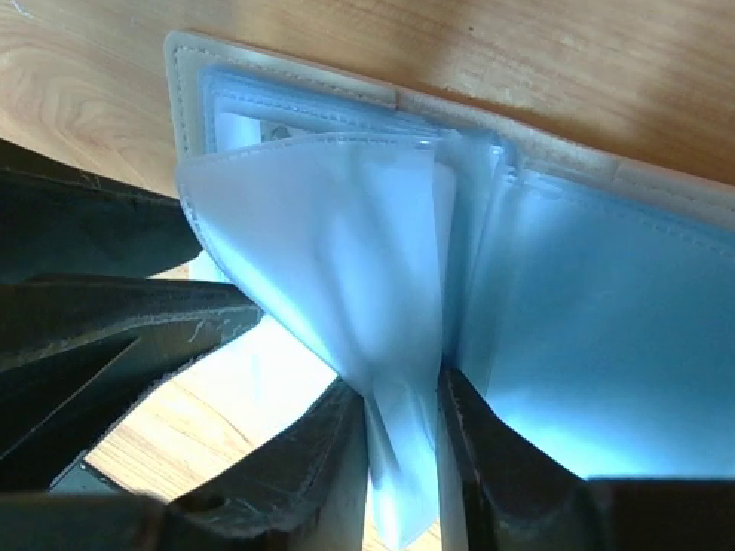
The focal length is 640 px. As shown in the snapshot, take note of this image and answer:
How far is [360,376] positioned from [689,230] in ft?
0.218

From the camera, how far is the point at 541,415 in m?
0.132

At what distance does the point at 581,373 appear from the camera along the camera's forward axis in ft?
0.406

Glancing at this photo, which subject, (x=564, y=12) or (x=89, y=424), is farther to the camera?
(x=89, y=424)

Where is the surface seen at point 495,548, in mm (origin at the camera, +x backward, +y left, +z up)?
(-54, -11, -24)

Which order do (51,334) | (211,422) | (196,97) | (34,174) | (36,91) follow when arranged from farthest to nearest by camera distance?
1. (211,422)
2. (36,91)
3. (196,97)
4. (34,174)
5. (51,334)

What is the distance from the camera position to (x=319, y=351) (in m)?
0.128

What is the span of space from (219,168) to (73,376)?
4.8cm

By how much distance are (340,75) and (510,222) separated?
0.044 metres

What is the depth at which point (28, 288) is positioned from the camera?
0.331ft

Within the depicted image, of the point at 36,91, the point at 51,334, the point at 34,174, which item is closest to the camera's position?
the point at 51,334

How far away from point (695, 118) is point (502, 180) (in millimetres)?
33

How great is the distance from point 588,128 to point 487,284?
0.115 feet

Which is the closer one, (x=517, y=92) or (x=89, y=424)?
(x=517, y=92)

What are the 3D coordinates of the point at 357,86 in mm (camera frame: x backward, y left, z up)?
(-126, 2, 37)

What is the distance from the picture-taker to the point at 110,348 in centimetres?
12.2

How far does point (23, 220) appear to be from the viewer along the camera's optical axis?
122mm

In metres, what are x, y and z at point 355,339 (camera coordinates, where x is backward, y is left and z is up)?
(-0.128, 0.002, -0.013)

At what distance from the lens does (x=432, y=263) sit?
12.4cm

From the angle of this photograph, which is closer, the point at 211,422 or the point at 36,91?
the point at 36,91

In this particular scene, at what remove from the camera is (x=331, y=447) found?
93mm

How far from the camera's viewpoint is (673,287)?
108mm
